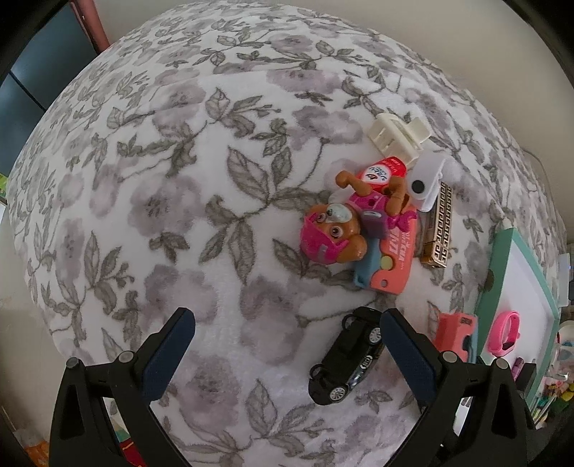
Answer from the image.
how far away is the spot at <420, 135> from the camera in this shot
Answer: 6.4 in.
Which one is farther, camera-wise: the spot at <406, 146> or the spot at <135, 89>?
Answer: The spot at <135, 89>.
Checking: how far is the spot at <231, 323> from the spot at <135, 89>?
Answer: 12.7 in.
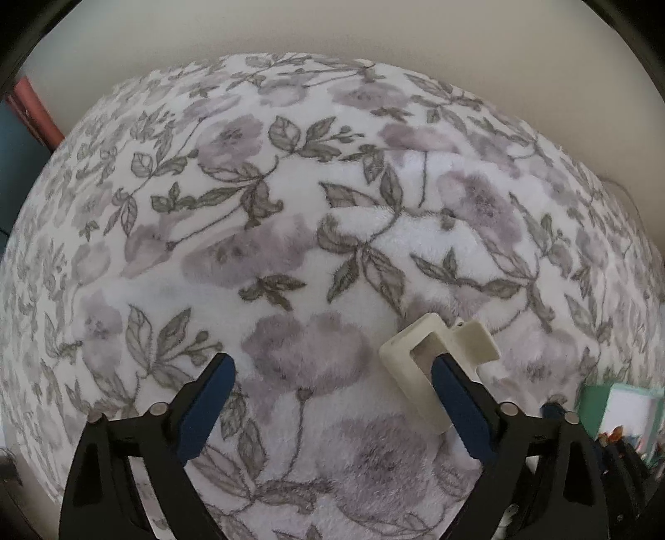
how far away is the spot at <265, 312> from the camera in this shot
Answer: 5.5 in.
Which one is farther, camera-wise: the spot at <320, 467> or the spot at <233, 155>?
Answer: The spot at <233, 155>.
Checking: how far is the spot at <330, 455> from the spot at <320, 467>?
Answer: 0.4 in.
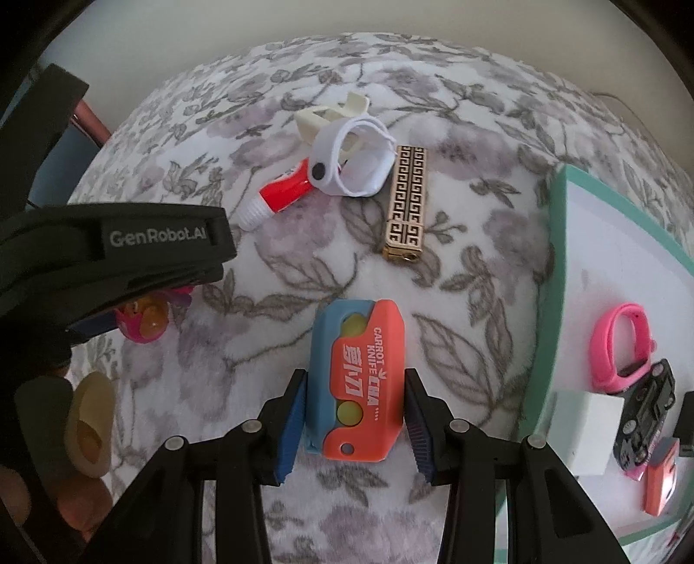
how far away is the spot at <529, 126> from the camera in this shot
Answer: 6.3 in.
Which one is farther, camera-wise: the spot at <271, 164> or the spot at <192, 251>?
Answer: The spot at <271, 164>.
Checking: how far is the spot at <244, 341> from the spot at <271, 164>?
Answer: 5.4 in.
